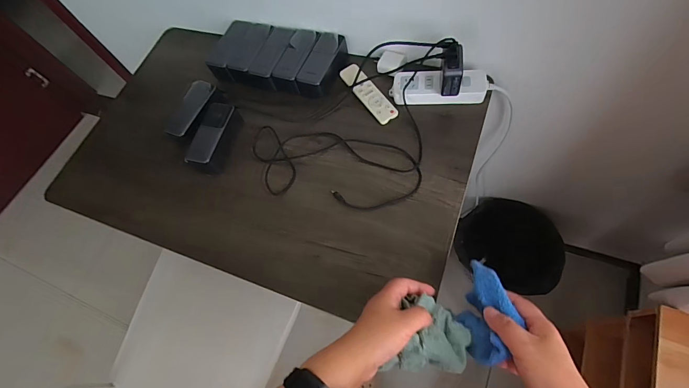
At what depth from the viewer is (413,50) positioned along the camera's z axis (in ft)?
2.19

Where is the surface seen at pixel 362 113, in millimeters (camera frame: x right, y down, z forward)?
(33, -152, 652)

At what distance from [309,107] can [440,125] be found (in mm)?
255

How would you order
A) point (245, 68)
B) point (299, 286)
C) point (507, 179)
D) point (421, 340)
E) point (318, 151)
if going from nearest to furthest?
point (421, 340)
point (299, 286)
point (318, 151)
point (245, 68)
point (507, 179)

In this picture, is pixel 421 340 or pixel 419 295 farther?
pixel 419 295

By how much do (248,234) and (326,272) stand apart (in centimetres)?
16.2

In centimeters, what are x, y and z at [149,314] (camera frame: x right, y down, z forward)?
(-48.9, 30.3, 86.5)

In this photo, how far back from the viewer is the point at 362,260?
20.99 inches

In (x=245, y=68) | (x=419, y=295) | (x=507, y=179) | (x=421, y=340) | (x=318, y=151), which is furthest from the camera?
(x=507, y=179)

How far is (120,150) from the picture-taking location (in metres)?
0.68

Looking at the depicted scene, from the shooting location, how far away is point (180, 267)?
88.9cm

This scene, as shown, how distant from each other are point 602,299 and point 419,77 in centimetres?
91.6

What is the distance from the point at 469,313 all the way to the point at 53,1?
1.29 m

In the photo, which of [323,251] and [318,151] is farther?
[318,151]

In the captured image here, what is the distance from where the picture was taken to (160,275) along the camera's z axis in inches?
34.60

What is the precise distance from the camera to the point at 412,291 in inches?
16.91

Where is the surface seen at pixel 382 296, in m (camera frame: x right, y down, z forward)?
(0.045, 0.121, 0.407)

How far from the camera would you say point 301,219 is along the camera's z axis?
1.906ft

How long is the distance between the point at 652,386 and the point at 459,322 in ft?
1.25

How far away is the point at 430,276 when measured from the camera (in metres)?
0.53

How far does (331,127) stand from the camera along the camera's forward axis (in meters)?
0.65

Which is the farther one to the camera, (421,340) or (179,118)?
(179,118)

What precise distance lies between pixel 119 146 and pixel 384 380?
955 millimetres
